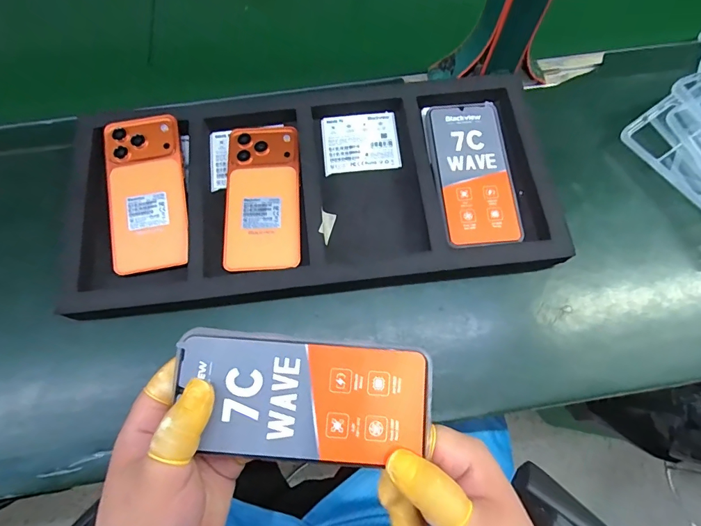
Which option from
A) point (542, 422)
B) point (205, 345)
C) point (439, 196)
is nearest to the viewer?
point (205, 345)

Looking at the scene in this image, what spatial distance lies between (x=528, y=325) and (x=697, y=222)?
238mm

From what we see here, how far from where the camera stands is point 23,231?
460mm

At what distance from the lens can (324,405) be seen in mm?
256

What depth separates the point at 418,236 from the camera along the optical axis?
15.68 inches

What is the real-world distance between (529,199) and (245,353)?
1.051 ft

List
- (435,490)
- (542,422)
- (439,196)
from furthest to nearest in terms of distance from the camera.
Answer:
(542,422) → (439,196) → (435,490)

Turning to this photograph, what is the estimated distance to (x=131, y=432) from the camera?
25.9 cm

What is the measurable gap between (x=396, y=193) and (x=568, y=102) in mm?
246

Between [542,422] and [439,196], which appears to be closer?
[439,196]

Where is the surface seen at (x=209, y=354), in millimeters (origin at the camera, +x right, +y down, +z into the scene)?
(-93, 60, 264)

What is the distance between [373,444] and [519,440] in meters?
0.957

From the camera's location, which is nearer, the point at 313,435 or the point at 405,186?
the point at 313,435

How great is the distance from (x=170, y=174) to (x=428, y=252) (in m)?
0.275

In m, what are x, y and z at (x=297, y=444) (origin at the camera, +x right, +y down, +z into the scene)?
(-0.034, 0.114, 0.252)

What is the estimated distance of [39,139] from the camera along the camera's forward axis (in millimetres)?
510

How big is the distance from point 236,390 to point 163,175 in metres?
0.260

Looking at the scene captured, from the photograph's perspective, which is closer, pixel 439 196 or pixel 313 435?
pixel 313 435

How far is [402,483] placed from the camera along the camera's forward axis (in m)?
0.236

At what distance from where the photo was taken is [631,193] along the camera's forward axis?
44.3 centimetres

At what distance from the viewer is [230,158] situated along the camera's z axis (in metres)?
0.433

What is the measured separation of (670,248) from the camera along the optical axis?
430 millimetres

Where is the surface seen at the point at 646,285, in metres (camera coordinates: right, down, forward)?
(0.301, 0.023, 0.408)
